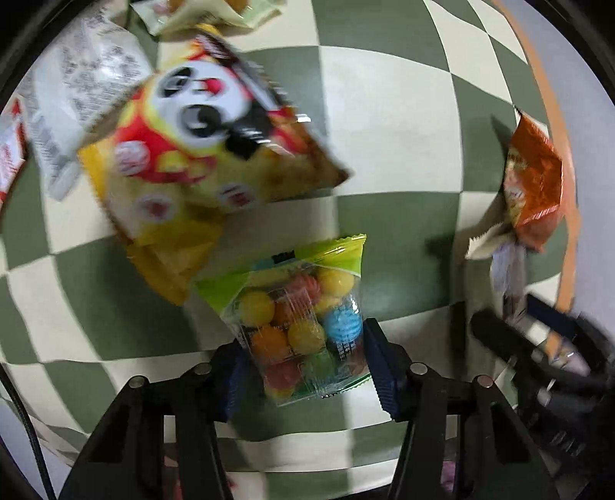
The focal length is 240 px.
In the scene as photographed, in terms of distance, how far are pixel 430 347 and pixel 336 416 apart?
86 mm

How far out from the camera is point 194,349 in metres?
0.12

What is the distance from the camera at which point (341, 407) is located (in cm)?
14.6

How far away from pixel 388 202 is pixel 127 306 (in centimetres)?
15.9

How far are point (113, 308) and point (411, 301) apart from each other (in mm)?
184

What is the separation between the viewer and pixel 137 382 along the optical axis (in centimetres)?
6.5

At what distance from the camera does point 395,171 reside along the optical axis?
10.6 cm

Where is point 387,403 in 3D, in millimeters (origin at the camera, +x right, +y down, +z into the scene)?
(32, 58, 77)

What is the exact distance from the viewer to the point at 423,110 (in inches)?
3.80

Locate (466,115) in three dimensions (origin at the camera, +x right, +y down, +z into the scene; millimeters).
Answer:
(95, -84, 99)

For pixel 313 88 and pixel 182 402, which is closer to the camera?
pixel 182 402

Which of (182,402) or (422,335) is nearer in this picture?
(182,402)

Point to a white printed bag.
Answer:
(77, 96)

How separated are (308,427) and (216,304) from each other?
12.3 centimetres

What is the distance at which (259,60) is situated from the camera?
8.1 centimetres

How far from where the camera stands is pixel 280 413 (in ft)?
0.46

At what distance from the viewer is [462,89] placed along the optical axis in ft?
0.31
